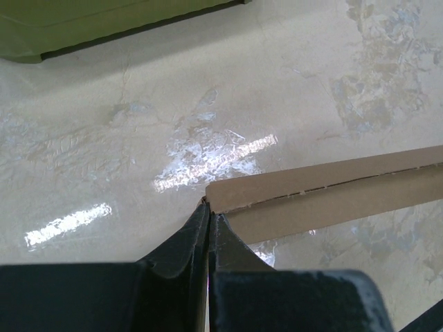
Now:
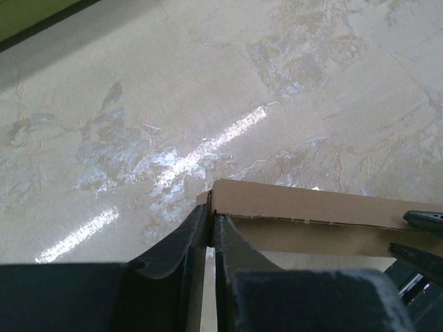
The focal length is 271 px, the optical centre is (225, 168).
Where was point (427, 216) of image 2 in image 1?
moved
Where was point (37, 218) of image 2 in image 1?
[119, 198]
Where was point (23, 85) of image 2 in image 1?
[130, 72]
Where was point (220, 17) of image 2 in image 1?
[310, 50]
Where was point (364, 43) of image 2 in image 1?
[429, 99]
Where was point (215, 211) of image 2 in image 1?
on the gripper
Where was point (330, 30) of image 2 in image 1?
[401, 82]
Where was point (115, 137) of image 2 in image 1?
[203, 138]
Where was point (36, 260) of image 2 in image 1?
[111, 238]
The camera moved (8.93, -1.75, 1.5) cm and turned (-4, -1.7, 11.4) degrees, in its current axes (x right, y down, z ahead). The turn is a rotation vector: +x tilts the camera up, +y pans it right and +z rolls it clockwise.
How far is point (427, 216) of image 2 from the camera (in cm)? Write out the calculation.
Match in image 1: it moved, so can't triangulate
Depth by eye ≈ 13.1 cm
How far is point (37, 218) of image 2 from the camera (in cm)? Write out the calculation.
Match in image 1: (119, 198)
Lens distortion: small
Corrected for the turn = (119, 198) rotated by (4, 1.7, -11.4) degrees = (135, 198)
Parallax in x = 135 − 37 = 98 px
Pixels from centre = 135 − 225 = -90 px
Depth = (focal length × move right − pixels from centre × move ahead) ÷ parallax = (271 × 8.93 − (-90) × 1.5) ÷ 98 = (2420.03 − (-135)) ÷ 98 = 2555.03 ÷ 98 = 26.1 cm
